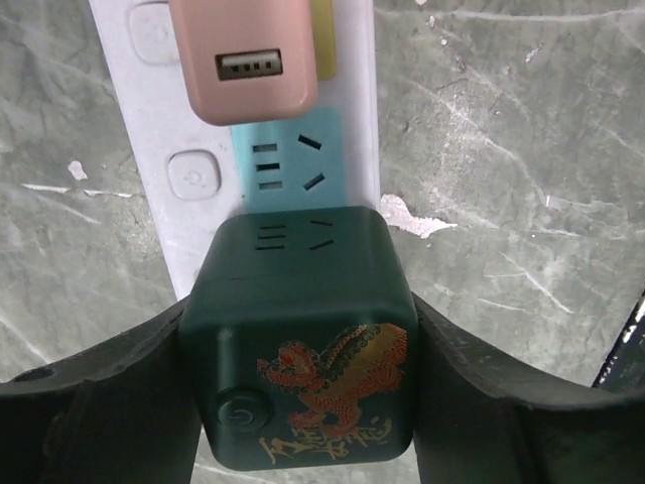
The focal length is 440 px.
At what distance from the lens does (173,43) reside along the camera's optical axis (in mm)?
122

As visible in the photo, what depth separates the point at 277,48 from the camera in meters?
0.082

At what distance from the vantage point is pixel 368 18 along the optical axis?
0.122m

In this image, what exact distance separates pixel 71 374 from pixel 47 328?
0.510 ft

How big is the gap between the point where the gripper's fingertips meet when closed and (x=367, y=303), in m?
0.054

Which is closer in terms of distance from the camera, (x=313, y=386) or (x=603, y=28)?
(x=313, y=386)

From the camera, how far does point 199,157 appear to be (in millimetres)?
137

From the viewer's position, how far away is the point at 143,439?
81 millimetres

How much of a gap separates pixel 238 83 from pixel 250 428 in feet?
0.261

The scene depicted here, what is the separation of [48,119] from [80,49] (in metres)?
0.029

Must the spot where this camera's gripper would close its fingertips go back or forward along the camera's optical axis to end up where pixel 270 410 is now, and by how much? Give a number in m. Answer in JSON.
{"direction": "back", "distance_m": 0.044}

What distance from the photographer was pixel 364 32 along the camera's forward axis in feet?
0.404

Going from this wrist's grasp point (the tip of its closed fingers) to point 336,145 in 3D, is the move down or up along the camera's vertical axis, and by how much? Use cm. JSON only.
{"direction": "up", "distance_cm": 4.8}

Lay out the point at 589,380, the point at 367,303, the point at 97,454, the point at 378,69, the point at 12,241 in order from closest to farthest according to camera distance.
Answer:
the point at 97,454 → the point at 367,303 → the point at 378,69 → the point at 12,241 → the point at 589,380

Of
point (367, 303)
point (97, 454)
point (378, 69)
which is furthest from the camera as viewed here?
point (378, 69)

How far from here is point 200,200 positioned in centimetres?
14.4

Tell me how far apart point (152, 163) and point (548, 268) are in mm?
172

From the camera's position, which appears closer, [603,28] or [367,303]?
[367,303]

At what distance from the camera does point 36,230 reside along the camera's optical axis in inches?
7.11

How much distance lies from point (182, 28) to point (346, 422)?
9.4 cm

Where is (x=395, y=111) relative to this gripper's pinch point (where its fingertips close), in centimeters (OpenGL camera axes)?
(3.2, 6.7, -1.3)

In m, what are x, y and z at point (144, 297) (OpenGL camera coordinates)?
(-0.081, -0.025, -0.197)

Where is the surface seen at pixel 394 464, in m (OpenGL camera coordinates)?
(0.043, -0.132, -0.257)

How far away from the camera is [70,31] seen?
0.484ft

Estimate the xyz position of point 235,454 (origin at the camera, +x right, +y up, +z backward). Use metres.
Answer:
(-0.023, -0.055, -0.112)

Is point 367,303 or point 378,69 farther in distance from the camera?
point 378,69

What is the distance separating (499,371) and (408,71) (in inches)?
4.54
